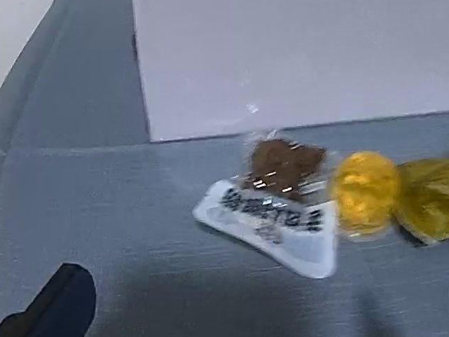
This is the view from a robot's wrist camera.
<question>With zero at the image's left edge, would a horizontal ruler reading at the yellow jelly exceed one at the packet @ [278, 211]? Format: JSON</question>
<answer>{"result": "yes"}</answer>
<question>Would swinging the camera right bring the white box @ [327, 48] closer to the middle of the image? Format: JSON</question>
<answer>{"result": "yes"}</answer>
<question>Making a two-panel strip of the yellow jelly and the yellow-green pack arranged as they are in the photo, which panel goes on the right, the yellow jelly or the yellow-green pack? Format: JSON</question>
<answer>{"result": "the yellow-green pack"}</answer>
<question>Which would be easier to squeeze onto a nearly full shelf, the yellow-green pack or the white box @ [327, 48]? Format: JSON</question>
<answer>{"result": "the yellow-green pack"}</answer>
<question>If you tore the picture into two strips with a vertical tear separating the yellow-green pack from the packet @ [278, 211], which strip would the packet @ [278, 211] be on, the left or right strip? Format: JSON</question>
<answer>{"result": "left"}</answer>
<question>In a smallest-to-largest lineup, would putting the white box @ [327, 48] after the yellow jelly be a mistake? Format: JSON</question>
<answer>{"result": "no"}</answer>
